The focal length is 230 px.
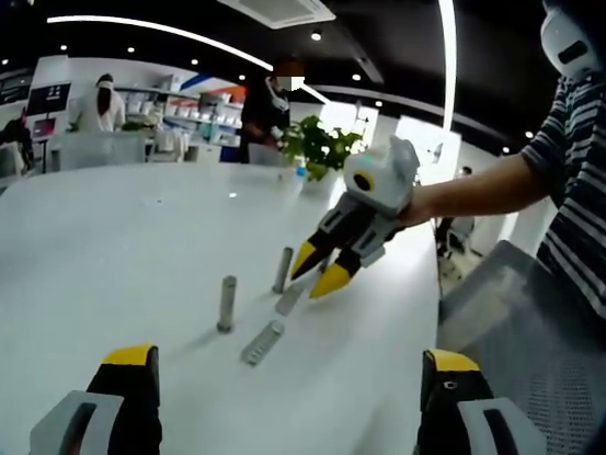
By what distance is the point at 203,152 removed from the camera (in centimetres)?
279.7

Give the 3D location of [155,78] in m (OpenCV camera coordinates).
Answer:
(-2.957, -3.136, 3.288)

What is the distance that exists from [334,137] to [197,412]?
943 mm

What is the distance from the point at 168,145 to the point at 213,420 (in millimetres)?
2805

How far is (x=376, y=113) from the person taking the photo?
15.596 feet

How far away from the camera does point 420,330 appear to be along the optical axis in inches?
10.43

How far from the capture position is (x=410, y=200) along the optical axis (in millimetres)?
261

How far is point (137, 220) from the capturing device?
348 mm

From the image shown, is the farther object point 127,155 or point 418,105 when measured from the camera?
point 418,105

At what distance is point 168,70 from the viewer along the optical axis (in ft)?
11.117

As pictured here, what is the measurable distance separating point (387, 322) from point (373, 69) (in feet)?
15.051

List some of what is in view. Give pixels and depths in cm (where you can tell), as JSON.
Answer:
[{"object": "upright pin", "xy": [227, 302], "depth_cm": 18.1}, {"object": "white table", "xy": [80, 258]}, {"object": "spring", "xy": [262, 342], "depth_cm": 19.1}]

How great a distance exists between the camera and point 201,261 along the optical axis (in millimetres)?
293

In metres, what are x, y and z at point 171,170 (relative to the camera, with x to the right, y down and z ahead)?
(-0.533, -0.242, 0.820)

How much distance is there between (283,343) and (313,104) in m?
6.305

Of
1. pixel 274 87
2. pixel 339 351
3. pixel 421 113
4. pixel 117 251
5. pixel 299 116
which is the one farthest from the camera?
pixel 299 116

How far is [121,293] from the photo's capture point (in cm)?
18.5

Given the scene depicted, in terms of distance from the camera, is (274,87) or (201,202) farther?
(274,87)
